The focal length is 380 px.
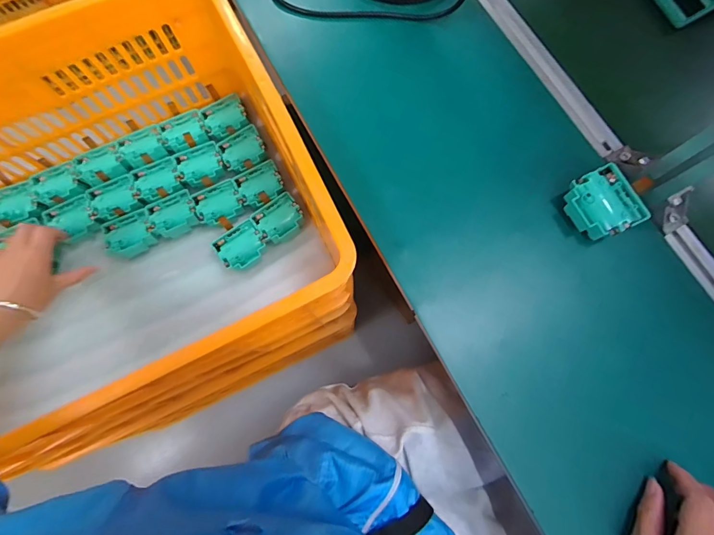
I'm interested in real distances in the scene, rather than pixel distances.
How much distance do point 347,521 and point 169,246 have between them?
49.2cm

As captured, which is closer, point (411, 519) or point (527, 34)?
point (411, 519)

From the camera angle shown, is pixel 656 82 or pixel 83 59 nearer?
pixel 83 59

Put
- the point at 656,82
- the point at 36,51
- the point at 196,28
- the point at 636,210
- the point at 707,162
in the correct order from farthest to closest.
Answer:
the point at 656,82
the point at 196,28
the point at 36,51
the point at 636,210
the point at 707,162

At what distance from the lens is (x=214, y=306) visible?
0.61m

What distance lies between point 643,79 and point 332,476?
2.571 feet

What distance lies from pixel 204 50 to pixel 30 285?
16.59 inches

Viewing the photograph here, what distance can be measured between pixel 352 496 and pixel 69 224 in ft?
1.99

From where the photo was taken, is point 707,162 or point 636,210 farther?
point 636,210

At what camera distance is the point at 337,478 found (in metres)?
0.48

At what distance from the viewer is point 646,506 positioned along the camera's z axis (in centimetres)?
37.0

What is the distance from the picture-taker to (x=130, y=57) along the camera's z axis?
548 mm

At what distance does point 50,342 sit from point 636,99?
3.353ft

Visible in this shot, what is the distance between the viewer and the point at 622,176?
42.7cm

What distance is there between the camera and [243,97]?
2.226 feet

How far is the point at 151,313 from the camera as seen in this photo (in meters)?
0.61

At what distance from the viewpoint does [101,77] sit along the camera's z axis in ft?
1.82

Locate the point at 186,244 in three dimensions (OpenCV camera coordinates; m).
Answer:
(-0.287, -0.038, 0.642)

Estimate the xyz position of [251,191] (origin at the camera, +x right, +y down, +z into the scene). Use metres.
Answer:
(-0.175, -0.127, 0.633)

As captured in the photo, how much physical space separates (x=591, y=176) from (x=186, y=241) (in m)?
0.59

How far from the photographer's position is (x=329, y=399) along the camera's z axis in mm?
618

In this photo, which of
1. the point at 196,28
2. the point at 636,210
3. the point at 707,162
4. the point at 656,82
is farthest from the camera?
the point at 656,82

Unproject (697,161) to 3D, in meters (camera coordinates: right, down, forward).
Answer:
(0.337, -0.105, 0.376)
